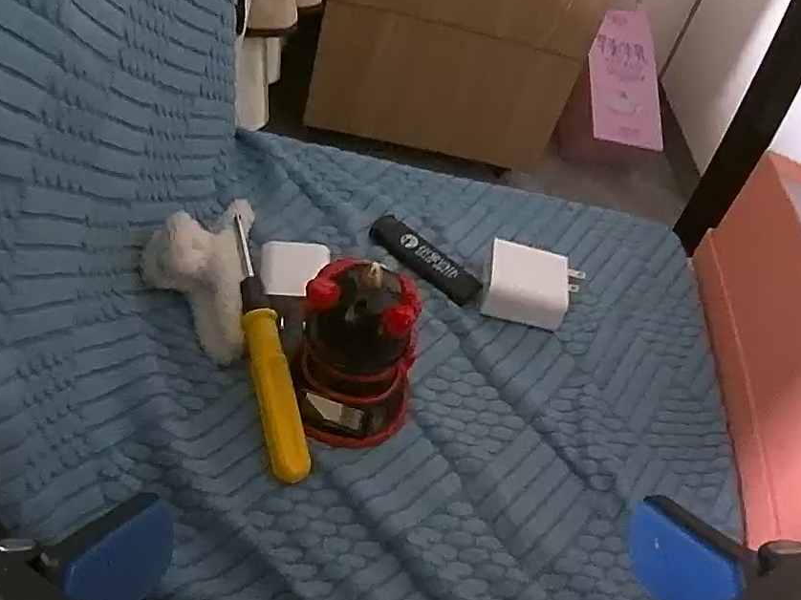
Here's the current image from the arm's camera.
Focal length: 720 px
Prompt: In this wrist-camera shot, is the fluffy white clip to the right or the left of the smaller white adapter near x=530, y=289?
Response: left

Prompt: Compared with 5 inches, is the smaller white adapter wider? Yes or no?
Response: no

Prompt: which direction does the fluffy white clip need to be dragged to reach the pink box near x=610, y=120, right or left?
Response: right

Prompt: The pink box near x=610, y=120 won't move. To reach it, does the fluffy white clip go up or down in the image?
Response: up

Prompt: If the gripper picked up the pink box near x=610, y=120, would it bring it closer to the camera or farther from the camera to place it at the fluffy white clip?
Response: closer

